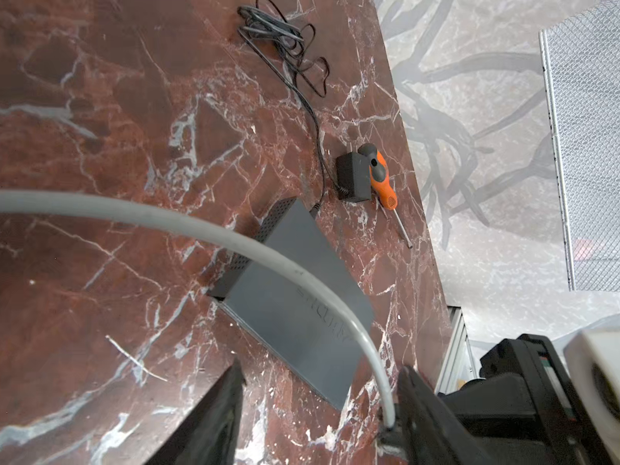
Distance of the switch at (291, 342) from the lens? 20.4cm
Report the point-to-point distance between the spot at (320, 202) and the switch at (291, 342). 12.7cm
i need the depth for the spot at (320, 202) 26.5cm
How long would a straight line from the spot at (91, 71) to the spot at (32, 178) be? 6.4cm
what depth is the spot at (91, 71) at 15.1cm
